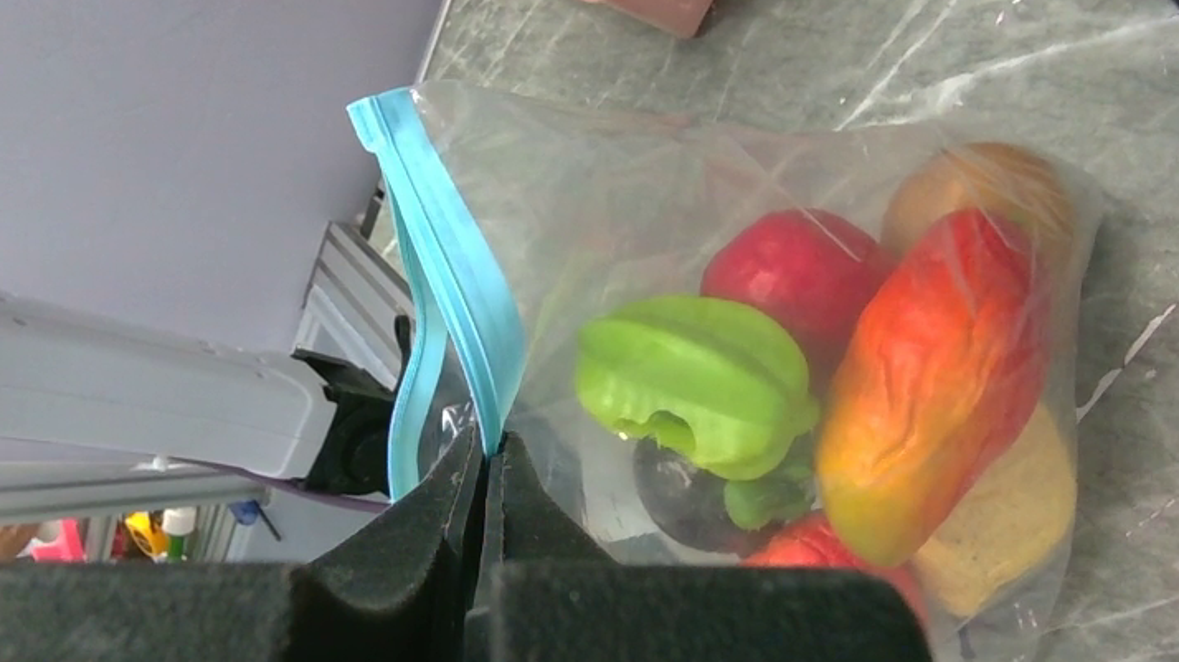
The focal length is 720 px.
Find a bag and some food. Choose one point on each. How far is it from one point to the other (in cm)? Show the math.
Bag: pixel (852, 441), depth ≈ 22.0 cm
Food: pixel (940, 375), depth ≈ 21.4 cm
Gap in the image plane ≈ 3.1 cm
Depth gap = 22.0 - 21.4 = 0.6 cm
Distance = √(gap in the image plane² + depth gap²) = √(3.1² + 0.6²) = 3.2 cm
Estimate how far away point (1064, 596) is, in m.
0.27
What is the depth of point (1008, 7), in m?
0.29
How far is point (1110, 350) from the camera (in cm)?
26.5
